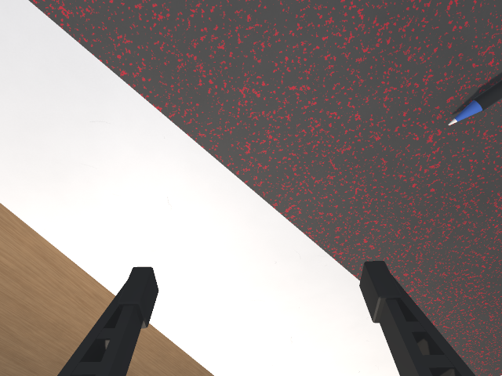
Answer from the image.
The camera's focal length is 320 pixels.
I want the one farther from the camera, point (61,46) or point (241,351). point (241,351)
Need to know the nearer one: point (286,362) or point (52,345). point (286,362)
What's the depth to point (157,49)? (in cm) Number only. 17.4
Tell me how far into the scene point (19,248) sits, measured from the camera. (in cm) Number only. 109.0
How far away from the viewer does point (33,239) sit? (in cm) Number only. 107.1
